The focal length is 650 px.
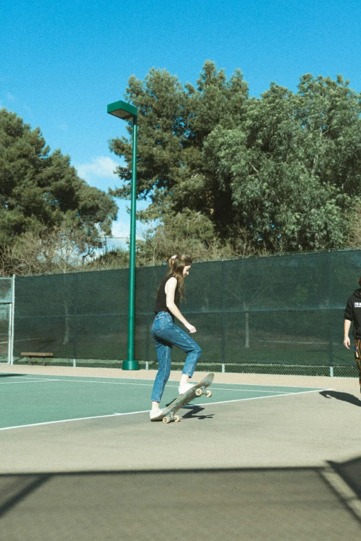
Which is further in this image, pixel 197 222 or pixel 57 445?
pixel 197 222

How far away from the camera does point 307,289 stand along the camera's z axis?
12.9 metres

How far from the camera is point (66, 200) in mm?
45219

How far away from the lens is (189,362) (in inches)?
278

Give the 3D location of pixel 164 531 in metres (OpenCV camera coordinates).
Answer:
(-0.08, 1.40, 3.48)

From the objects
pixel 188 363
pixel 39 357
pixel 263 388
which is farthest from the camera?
pixel 39 357

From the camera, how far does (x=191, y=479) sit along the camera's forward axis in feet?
15.0

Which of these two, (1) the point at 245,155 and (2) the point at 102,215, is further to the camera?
(2) the point at 102,215

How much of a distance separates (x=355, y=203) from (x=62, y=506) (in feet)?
90.3

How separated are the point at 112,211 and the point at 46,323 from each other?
4064cm

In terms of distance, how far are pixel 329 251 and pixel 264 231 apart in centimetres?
1818

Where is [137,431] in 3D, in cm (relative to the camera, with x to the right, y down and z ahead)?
(-44, 165, 663)

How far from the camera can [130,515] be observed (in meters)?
3.75

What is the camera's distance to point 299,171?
1118 inches

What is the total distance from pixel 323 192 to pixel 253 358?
1674cm

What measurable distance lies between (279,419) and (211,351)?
6734mm

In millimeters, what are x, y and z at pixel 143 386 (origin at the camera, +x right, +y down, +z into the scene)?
(-673, 2112, 11789)

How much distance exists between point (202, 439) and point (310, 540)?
2863 millimetres

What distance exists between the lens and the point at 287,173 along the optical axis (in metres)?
28.4

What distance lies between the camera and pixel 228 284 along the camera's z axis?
46.4ft

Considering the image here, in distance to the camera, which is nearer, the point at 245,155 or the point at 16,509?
the point at 16,509

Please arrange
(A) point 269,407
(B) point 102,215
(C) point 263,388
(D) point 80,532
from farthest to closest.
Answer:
(B) point 102,215
(C) point 263,388
(A) point 269,407
(D) point 80,532

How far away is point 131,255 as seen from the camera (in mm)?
15469
